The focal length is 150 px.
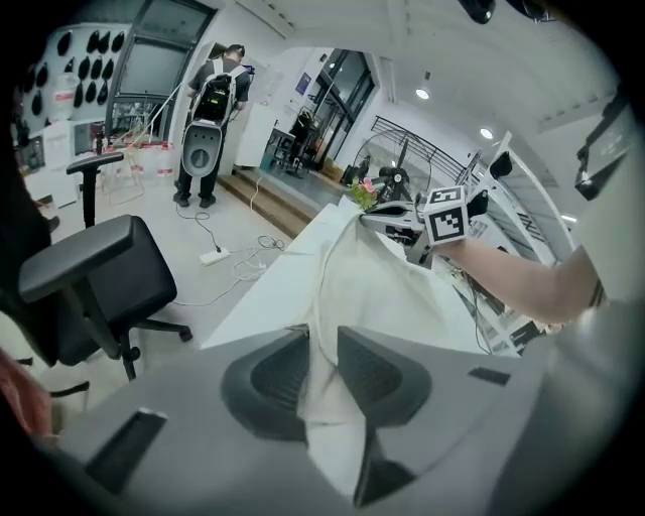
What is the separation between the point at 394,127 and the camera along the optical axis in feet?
16.13

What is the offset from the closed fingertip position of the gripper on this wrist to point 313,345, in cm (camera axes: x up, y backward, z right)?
(-4.3, -3.6, -1.6)

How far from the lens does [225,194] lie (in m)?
1.77

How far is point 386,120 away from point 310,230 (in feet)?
25.54

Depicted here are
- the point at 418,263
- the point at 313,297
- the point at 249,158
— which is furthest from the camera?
the point at 249,158

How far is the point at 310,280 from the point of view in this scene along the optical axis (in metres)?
0.22

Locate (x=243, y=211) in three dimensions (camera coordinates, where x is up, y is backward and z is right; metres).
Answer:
(0.515, -1.664, -0.936)

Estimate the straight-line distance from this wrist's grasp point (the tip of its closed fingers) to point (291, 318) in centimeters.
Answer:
6.7

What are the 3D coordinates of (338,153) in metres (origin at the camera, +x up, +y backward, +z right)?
(4.231, -5.698, 0.678)

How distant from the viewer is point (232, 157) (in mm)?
1917

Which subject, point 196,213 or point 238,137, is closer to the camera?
point 196,213

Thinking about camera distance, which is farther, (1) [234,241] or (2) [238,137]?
(2) [238,137]

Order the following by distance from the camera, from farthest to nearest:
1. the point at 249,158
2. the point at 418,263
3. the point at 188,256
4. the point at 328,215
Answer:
the point at 249,158 > the point at 188,256 > the point at 328,215 > the point at 418,263

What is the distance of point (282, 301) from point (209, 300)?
92.0 centimetres

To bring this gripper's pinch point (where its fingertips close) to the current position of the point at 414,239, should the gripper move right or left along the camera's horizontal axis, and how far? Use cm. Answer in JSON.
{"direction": "right", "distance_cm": 16.1}

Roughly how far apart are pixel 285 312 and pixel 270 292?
0.100ft

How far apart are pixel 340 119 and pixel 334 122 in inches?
14.01

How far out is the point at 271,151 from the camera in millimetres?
2840

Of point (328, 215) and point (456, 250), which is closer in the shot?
point (456, 250)

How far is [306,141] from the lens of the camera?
3.16 metres

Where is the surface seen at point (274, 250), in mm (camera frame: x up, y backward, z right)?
(36, -1413, -451)

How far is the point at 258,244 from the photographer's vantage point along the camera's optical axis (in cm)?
136.5

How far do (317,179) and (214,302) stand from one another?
395.7 cm

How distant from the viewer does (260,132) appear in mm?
1976

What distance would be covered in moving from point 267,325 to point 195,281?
40.82 inches

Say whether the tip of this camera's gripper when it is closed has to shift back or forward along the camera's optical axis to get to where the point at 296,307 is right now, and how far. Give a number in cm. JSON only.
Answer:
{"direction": "forward", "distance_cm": 6.4}

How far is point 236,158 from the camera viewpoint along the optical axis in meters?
1.97
